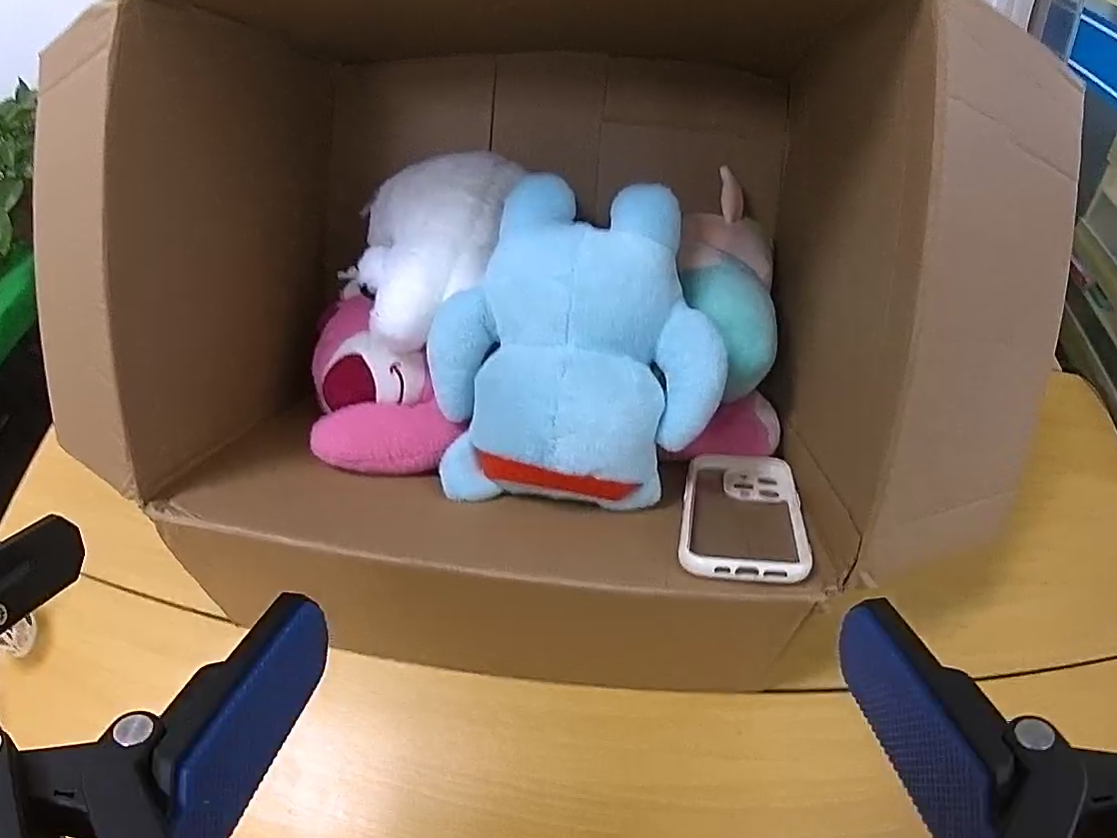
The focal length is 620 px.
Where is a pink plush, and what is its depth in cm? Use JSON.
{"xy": [379, 421], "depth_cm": 41.2}
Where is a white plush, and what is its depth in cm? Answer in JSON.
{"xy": [435, 214], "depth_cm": 42.0}
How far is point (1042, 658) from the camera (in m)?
0.419
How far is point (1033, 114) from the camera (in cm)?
24.4
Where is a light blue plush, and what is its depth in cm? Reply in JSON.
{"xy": [552, 354], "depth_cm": 35.6}
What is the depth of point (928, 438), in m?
0.286
